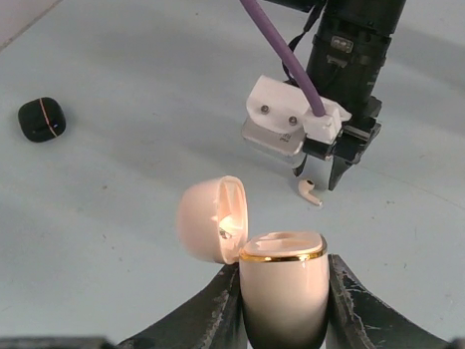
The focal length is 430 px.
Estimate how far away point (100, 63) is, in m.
0.533
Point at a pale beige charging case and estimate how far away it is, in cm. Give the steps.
Position in the image: (285, 289)
Edges: (210, 180), (321, 340)
Size in pixels = sqrt((321 - 210)**2 + (340 - 180)**2) = 195 px
Physical size ~ 4.9 cm
Depth = focal length * physical size / size in pixels = 430 * 4.9 / 195 = 10.8 cm
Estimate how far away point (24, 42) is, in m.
0.551
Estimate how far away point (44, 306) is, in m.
0.384
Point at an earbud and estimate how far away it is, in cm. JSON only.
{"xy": [306, 193], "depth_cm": 44.0}
